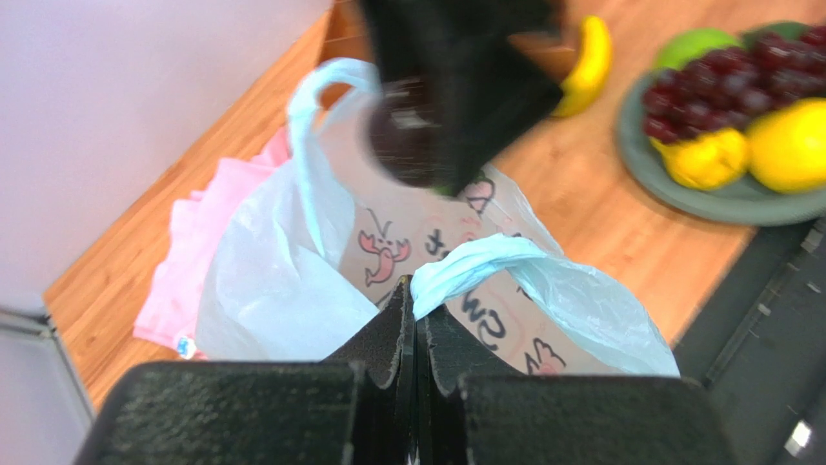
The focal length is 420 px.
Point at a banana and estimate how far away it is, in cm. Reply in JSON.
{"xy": [583, 82], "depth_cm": 47.5}
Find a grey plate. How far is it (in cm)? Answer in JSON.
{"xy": [744, 204], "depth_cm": 38.6}
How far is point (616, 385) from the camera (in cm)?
3.4
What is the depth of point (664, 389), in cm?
3.4
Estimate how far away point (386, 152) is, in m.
0.21
